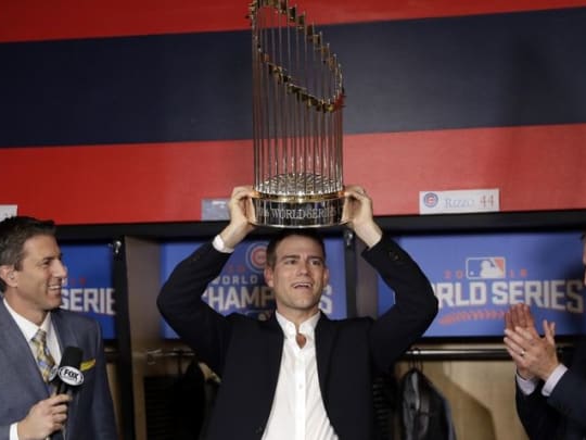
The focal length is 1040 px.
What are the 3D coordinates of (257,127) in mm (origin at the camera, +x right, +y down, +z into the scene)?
(-99, -259, 2933)

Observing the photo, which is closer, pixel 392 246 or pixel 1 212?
pixel 392 246

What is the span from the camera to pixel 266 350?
2979 mm

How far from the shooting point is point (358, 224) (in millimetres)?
2861

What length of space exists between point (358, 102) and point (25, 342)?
1387 millimetres

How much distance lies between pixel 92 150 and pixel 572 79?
1.67 meters

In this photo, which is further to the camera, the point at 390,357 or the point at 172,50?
the point at 172,50

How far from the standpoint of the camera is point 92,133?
3.72m

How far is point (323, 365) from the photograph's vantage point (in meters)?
2.92

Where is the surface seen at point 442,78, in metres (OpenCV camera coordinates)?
(0.51, -0.48, 3.53)

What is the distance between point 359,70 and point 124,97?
84cm

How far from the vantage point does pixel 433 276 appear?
367 cm

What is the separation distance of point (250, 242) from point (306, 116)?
0.99 meters

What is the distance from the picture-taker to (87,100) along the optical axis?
3.73m

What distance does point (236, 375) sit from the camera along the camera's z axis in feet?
9.72

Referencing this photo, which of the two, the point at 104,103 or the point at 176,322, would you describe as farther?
the point at 104,103

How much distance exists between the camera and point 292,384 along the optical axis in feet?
9.65

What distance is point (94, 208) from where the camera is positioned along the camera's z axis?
3.70 metres

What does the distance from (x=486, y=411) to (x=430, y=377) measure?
0.78 ft

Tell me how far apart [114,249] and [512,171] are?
136cm

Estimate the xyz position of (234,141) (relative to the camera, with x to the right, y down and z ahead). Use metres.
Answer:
(-0.20, -0.27, 3.63)
